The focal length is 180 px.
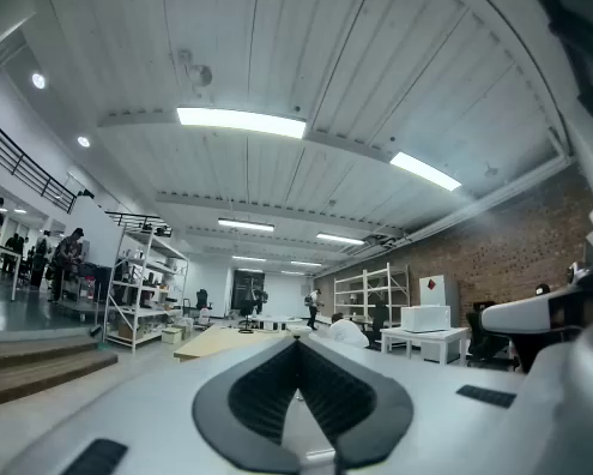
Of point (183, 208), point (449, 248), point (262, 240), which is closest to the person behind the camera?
point (449, 248)

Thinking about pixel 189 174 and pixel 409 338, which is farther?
pixel 189 174

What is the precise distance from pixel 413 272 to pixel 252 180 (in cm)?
421.8

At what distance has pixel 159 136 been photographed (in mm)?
2007

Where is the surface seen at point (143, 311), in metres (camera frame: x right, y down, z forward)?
(-2.705, 1.264, 2.465)

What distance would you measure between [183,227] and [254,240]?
2.163 m

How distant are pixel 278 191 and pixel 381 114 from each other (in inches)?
83.07

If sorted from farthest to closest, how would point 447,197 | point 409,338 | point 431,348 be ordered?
point 447,197, point 431,348, point 409,338

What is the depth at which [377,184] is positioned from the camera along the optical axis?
2.829m

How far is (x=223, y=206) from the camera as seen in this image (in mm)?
3581

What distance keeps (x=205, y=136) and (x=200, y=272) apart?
15.238 ft

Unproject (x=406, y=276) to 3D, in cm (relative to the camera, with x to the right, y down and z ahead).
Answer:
(279.7, 96.4, 410.9)

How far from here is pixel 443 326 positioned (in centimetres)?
153.3

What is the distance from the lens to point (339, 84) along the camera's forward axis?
145.6 cm

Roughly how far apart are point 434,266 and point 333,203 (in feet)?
8.873

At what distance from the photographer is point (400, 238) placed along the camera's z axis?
4339mm

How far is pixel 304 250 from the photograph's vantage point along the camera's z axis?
5969 mm

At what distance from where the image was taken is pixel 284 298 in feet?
19.635

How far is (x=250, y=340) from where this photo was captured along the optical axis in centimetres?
127.5

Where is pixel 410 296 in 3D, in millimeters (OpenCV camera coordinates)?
(2838, 1451, 3929)

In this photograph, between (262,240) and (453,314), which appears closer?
(453,314)

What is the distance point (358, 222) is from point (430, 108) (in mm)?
2907

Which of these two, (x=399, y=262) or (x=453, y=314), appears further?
(x=399, y=262)
